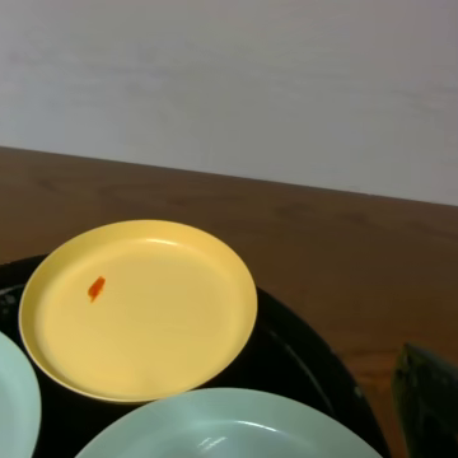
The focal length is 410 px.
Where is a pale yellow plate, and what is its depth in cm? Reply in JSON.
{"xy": [131, 345], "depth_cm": 30.8}
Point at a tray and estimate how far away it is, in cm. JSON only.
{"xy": [286, 364], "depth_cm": 30.8}
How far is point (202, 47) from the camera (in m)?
0.539
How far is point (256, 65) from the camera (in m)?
0.536
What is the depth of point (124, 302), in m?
0.343
